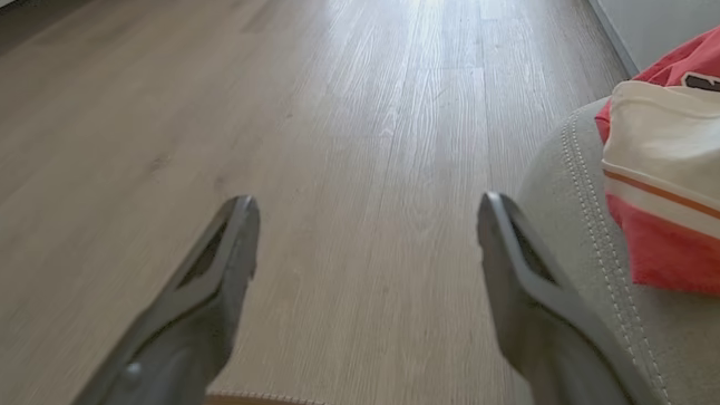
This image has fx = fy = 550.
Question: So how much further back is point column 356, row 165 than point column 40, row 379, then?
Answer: 11.1 inches.

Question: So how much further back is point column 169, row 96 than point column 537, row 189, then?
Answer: 36.0 inches.

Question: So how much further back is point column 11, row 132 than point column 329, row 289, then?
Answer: 20.6 inches.

